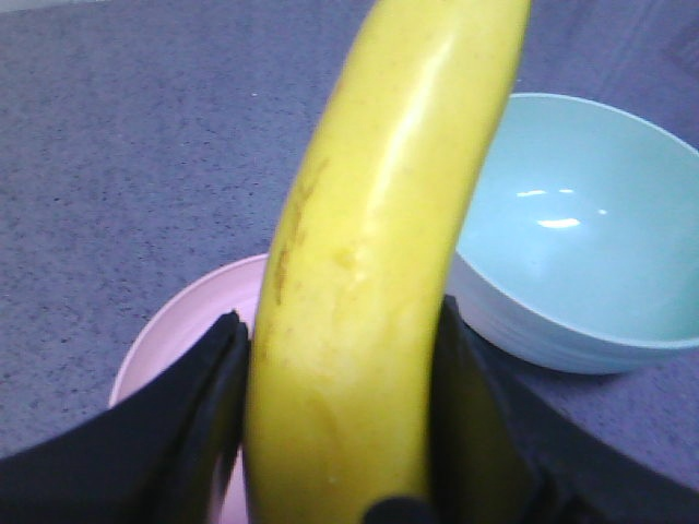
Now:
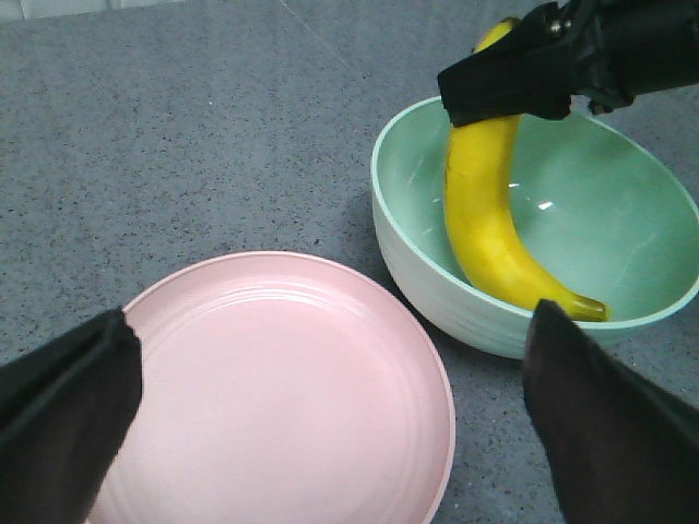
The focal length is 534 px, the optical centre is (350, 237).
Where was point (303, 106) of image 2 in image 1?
hidden
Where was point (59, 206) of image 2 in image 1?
[104, 197]
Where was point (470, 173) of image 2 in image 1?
moved
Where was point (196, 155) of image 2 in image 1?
[238, 148]
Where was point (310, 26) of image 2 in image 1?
[356, 16]
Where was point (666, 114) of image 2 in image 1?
out of view
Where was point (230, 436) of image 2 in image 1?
hidden
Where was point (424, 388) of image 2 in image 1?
hidden
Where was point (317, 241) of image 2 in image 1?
hidden
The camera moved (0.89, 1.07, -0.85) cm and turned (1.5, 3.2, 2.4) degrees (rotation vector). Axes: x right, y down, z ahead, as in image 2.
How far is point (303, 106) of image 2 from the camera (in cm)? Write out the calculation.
Match in image 1: hidden, so can't triangulate
Estimated depth ~ 51.0 cm
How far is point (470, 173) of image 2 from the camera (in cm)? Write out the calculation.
Match in image 1: it moved, so can't triangulate
Estimated depth ~ 31.5 cm
